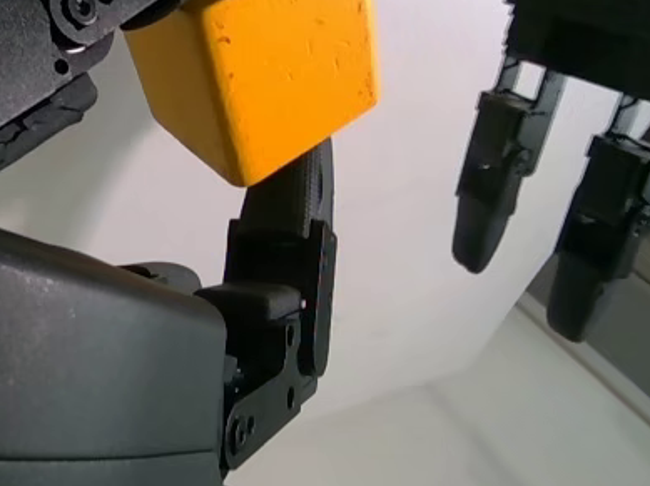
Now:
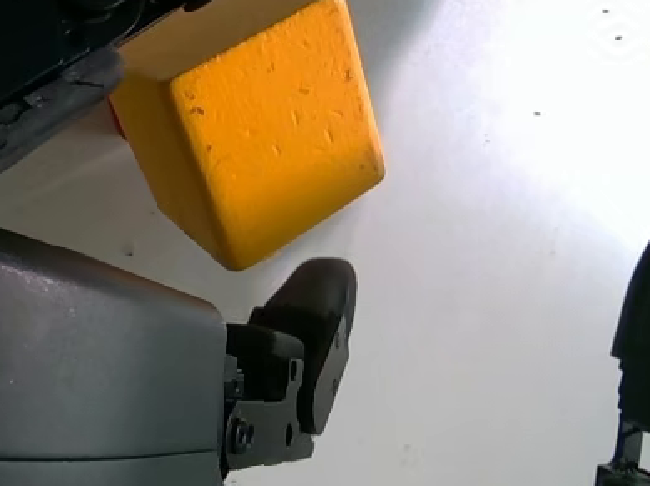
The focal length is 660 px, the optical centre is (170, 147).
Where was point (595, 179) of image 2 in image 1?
out of view
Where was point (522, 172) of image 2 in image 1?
out of view
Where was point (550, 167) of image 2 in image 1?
out of view
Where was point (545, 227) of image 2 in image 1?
out of view
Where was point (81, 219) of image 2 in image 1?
out of view
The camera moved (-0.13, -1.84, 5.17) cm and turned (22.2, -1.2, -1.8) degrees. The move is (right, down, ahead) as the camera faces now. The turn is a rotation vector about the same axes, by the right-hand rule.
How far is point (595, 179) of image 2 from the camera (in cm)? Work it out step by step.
Match in image 1: out of view, so can't triangulate
Depth ≈ 33.3 cm
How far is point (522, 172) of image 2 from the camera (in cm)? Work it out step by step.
Match in image 1: out of view, so can't triangulate
Depth ≈ 31.3 cm
